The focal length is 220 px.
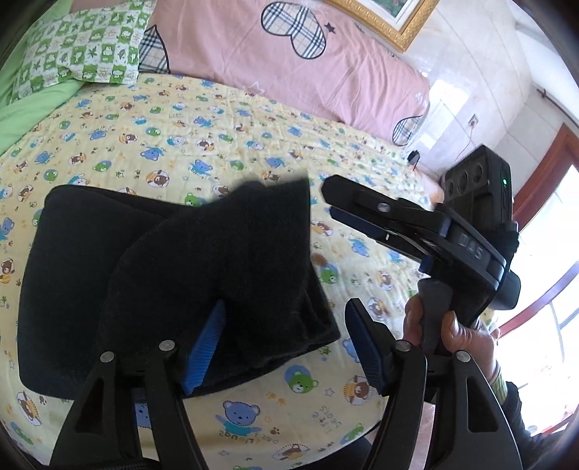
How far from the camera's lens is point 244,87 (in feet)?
1.532

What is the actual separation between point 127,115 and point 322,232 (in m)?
0.389

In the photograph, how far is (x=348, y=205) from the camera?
131 mm

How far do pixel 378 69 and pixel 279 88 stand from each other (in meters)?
0.362

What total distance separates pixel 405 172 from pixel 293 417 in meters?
0.754

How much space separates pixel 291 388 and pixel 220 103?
1.680ft

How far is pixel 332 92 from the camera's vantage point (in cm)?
54.7

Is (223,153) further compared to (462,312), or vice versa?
(223,153)

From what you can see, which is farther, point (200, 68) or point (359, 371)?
point (200, 68)

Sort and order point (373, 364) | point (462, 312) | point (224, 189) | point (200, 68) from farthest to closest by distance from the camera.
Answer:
point (200, 68) > point (224, 189) > point (462, 312) > point (373, 364)

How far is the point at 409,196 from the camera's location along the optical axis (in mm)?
559

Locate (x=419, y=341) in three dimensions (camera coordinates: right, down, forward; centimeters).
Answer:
(10.2, 7.5, 13.5)

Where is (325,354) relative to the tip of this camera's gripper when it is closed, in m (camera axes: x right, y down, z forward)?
(0.038, 0.068, 0.054)

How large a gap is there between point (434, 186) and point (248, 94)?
1276 mm

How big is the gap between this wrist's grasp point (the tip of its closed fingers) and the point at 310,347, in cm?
7.7

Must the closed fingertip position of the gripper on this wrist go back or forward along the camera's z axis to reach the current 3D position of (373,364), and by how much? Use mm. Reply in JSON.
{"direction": "back", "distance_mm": 60}

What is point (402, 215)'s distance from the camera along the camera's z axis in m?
0.105

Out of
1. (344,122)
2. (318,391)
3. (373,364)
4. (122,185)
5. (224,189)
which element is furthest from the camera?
(344,122)

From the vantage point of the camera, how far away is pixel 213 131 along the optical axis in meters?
0.351

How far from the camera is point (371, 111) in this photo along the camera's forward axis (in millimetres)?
621

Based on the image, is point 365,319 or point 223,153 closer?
point 365,319

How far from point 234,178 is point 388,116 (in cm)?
66.7

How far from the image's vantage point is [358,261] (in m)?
0.277

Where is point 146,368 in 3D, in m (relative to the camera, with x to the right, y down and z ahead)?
(-0.048, 0.044, 0.057)

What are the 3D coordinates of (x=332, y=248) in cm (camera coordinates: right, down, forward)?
(5.9, 0.7, 27.3)

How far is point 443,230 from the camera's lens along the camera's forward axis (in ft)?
0.298

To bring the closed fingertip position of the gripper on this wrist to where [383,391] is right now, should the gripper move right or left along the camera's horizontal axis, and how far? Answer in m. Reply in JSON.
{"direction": "right", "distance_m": 0.034}
